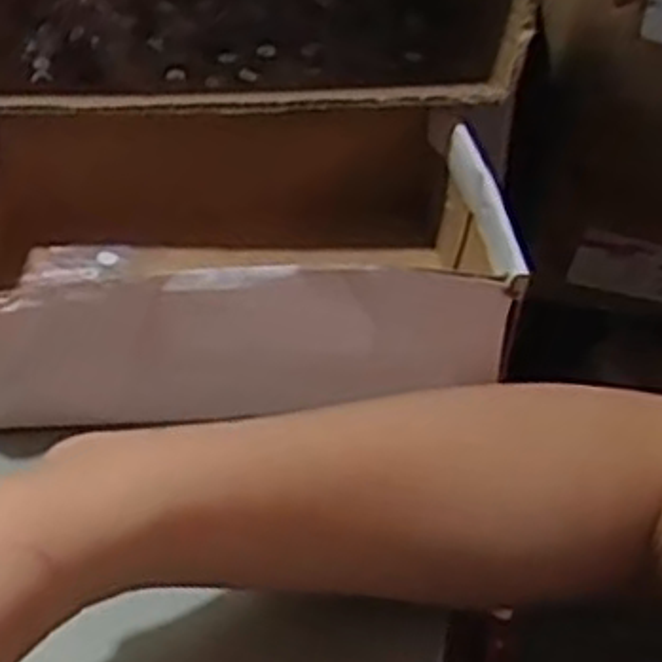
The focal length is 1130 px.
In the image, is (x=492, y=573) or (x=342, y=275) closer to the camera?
(x=492, y=573)

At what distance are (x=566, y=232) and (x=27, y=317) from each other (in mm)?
555

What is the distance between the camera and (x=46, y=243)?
54.5cm

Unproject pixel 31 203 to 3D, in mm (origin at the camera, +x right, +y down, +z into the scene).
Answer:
(-143, -61, 532)

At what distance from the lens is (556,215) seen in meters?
0.882

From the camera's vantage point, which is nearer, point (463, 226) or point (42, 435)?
point (42, 435)

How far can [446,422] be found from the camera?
1.248ft

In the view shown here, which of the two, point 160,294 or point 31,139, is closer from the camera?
point 160,294

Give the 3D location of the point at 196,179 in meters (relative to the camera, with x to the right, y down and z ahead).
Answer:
(-0.067, -0.075, 0.555)

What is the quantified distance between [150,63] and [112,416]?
0.229 metres

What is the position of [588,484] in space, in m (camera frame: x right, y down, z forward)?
(0.085, 0.050, 0.389)

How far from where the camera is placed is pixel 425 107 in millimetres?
529

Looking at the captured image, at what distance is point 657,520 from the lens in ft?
1.303

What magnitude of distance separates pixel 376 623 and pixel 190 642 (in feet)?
0.205

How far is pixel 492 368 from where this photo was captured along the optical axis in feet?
1.515

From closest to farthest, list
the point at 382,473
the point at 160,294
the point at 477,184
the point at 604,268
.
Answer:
the point at 382,473, the point at 160,294, the point at 477,184, the point at 604,268

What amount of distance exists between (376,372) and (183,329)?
0.263 ft

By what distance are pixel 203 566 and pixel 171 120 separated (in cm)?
24.7

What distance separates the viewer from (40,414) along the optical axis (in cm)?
45.1

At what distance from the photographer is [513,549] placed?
0.380m

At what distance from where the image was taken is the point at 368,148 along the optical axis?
0.548m

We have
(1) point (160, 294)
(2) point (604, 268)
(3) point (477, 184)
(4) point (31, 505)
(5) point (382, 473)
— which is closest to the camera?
(4) point (31, 505)
